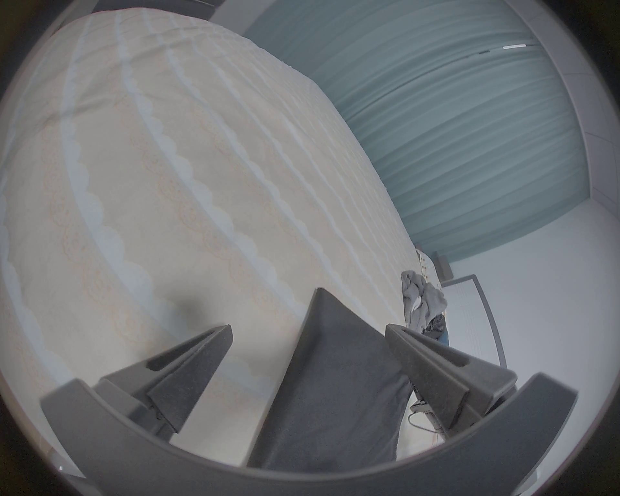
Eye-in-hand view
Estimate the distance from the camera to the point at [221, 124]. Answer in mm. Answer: 152 millimeters
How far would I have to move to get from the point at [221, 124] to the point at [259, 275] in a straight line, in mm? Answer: 177 millimeters
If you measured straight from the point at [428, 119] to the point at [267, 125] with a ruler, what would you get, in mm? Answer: 1438 millimeters
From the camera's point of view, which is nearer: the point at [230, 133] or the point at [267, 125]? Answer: The point at [230, 133]
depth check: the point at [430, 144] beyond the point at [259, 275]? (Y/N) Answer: Y
